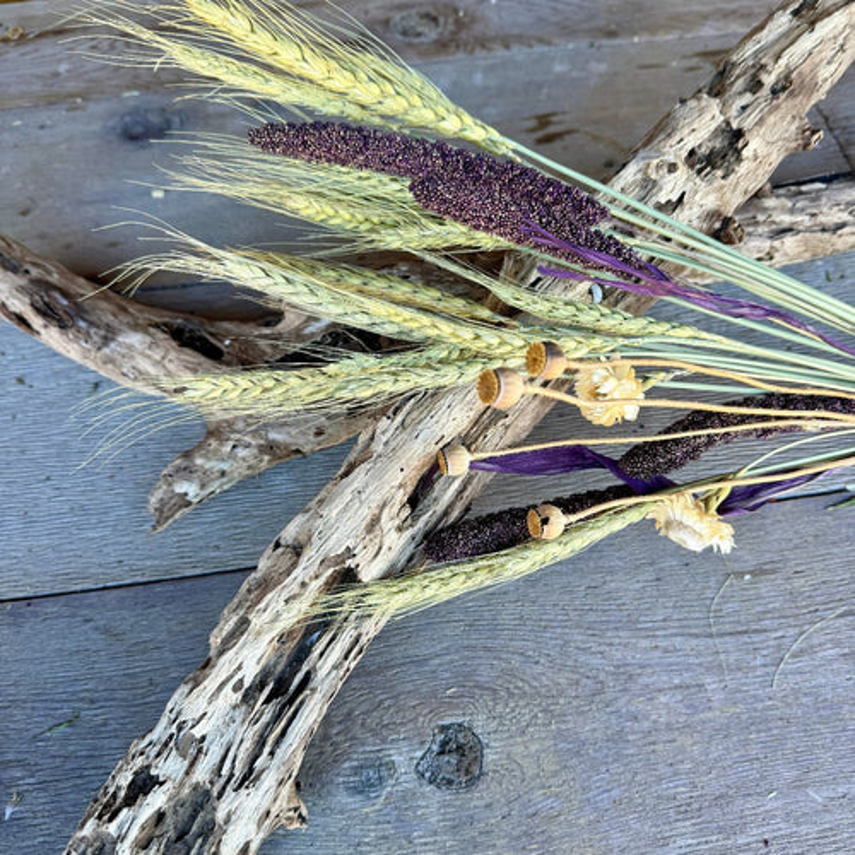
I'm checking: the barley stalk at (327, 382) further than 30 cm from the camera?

Yes.

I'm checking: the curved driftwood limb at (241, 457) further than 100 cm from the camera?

No.

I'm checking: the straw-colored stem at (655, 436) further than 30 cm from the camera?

Yes.

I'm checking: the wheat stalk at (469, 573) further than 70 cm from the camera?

No.

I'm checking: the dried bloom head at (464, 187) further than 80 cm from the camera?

No.

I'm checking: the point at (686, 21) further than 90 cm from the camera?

No.

